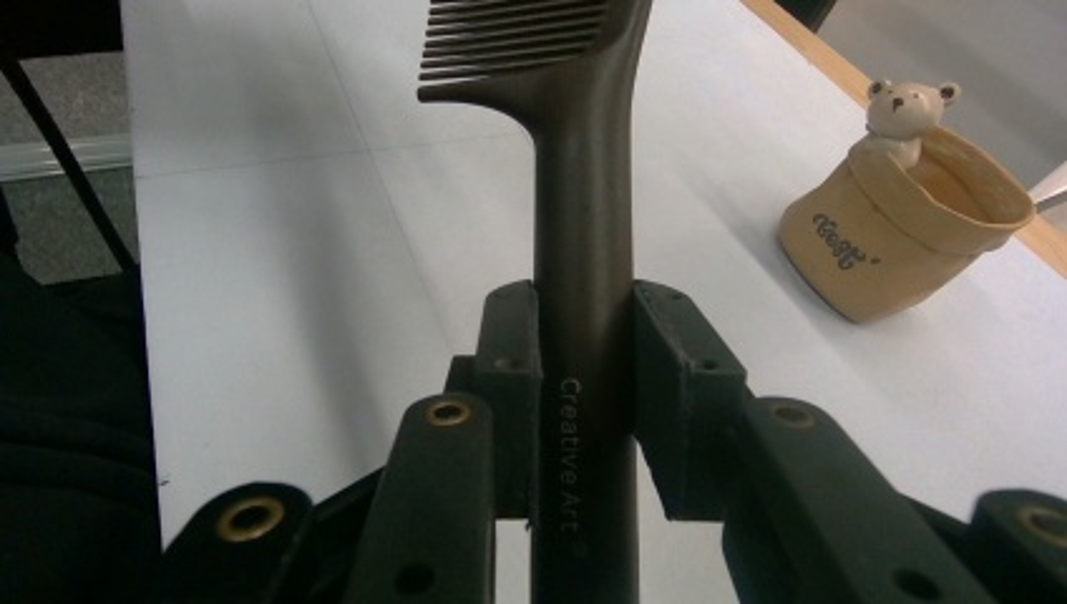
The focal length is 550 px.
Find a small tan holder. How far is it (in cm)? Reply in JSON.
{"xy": [892, 227], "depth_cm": 24.9}
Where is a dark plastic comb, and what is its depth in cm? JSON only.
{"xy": [527, 56], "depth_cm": 9.4}
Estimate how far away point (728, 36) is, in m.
0.469
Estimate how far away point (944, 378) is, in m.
0.279
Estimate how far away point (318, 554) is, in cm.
6.0
